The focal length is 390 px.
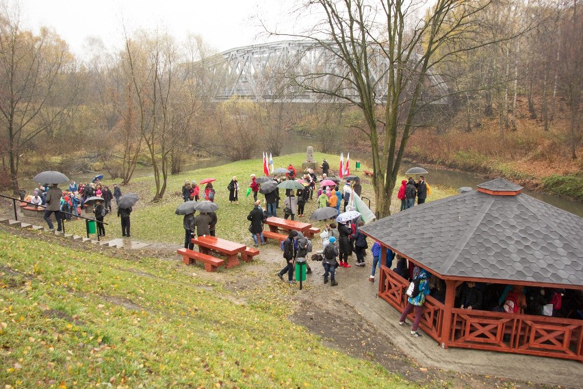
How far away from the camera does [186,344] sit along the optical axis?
6031 mm

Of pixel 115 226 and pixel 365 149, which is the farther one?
pixel 365 149

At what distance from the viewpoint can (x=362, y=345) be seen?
8156 millimetres

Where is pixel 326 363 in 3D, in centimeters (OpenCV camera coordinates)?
(62, 296, 689)

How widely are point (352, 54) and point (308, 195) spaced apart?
22.4ft

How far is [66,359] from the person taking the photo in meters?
4.64

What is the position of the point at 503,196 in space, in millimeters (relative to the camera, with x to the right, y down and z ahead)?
(5148, 58, 9523)

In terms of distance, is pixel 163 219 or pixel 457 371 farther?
pixel 163 219

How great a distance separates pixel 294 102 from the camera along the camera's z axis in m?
42.9

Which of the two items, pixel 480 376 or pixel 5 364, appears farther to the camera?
pixel 480 376

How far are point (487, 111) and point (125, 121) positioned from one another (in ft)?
130

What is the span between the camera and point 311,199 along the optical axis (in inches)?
795

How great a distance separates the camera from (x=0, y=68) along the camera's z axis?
2872 cm

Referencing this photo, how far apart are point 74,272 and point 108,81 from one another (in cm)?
5802

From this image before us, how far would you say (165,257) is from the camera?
496 inches

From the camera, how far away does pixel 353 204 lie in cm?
1393

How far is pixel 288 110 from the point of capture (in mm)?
44156

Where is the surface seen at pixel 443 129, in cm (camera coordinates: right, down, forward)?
(1712, -738, 4425)

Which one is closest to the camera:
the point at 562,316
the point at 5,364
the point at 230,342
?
the point at 5,364

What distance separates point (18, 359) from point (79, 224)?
544 inches

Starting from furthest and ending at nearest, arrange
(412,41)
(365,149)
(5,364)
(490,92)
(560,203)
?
1. (365,149)
2. (490,92)
3. (560,203)
4. (412,41)
5. (5,364)

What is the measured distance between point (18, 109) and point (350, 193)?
2532 centimetres

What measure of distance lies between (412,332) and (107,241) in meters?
11.0
